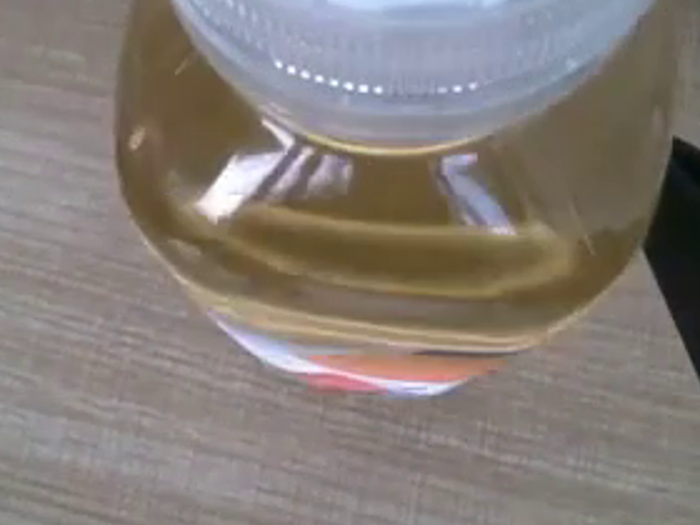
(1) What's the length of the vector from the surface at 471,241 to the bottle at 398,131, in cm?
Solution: Approx. 1.7 cm
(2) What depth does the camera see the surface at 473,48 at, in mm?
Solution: Approx. 56 mm
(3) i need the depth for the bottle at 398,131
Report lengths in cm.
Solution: Approx. 6.6 cm
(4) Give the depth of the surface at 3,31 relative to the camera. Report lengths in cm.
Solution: Approx. 24.5 cm
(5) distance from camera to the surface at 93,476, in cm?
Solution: Approx. 21.2 cm
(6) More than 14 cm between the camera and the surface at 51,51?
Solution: Yes
